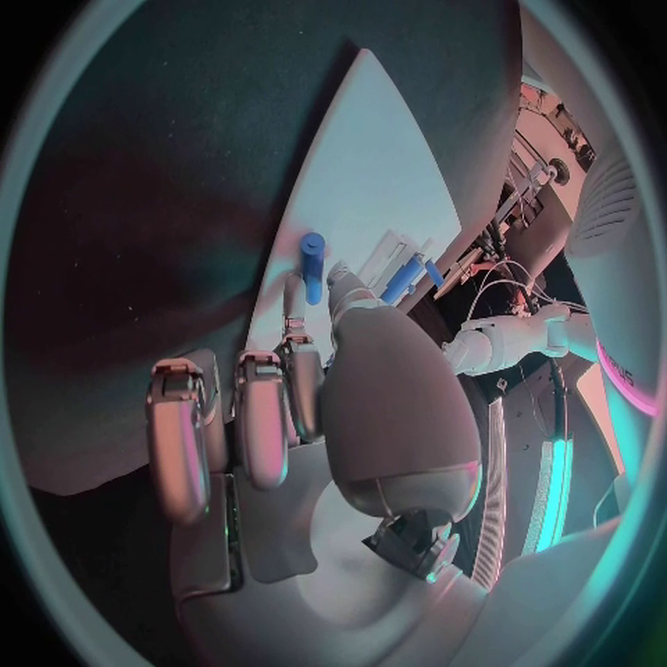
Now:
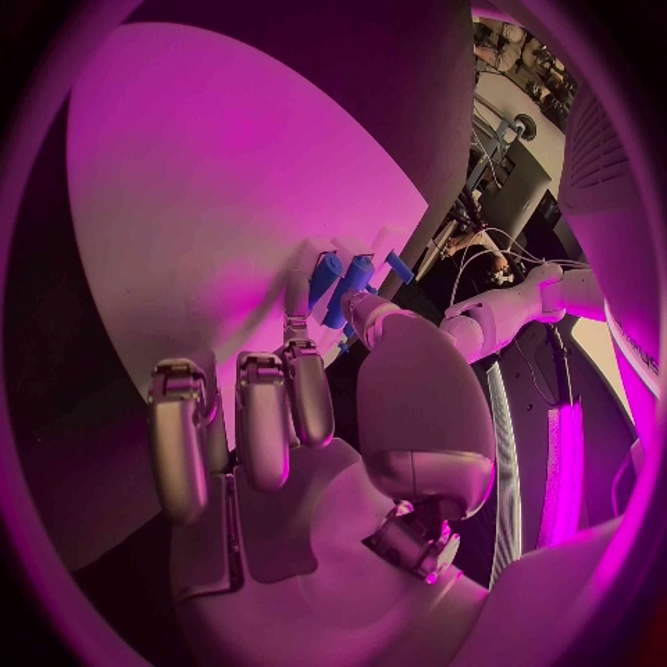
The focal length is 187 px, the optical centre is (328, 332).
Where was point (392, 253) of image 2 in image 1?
[430, 261]
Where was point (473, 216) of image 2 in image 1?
[497, 247]
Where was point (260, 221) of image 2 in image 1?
[378, 208]
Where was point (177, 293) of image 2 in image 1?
[326, 230]
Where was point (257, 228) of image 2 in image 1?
[376, 211]
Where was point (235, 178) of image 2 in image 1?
[381, 179]
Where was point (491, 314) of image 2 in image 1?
[501, 335]
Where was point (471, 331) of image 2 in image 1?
[482, 346]
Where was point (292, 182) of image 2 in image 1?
[399, 192]
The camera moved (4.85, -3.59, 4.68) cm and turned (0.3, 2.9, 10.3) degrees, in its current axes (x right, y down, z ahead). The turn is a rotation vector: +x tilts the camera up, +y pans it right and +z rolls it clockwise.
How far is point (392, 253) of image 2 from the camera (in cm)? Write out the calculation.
Match in image 1: (430, 261)
Lens distortion: too large to triangulate
Depth by eye: about 23.6 cm
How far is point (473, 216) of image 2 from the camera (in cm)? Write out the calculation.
Match in image 1: (497, 247)
Lens distortion: too large to triangulate
Depth by eye: about 56.9 cm
